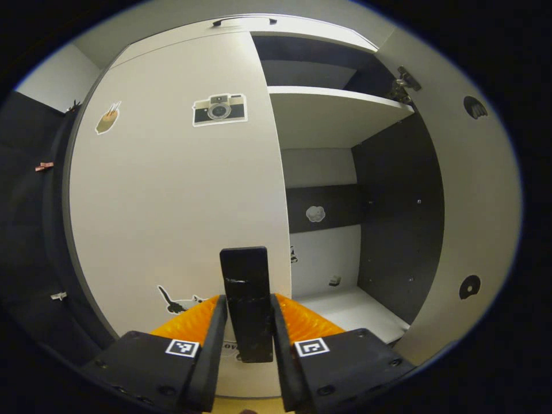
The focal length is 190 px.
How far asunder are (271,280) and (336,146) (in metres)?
0.411

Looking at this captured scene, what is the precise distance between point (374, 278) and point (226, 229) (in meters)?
0.427

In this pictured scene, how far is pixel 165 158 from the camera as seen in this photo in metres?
0.130

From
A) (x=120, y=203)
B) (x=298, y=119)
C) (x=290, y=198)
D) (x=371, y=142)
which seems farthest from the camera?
(x=290, y=198)

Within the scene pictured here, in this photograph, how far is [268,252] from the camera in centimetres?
13.8

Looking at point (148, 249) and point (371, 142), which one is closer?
point (148, 249)

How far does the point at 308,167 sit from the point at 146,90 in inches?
15.66

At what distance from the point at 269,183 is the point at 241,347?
15.4 centimetres

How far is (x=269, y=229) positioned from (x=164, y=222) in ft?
0.286

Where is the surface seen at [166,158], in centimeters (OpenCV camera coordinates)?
(-9.0, -4.8, 13.0)

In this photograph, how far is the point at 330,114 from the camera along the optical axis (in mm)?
244

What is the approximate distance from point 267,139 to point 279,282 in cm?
13.2

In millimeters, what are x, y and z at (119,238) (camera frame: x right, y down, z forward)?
(-145, 35, 124)

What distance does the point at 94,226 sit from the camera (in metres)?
0.119

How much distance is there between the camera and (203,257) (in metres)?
0.135

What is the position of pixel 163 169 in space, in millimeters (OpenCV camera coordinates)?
(-93, -37, 130)

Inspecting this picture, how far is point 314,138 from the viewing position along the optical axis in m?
0.368

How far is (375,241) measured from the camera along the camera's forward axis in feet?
1.301

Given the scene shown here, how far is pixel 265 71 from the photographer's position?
289mm

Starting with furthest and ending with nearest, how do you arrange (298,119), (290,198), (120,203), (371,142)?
(290,198) → (371,142) → (298,119) → (120,203)

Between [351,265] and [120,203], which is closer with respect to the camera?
[120,203]

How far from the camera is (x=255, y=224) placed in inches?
5.43

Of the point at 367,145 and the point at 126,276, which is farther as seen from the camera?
the point at 367,145
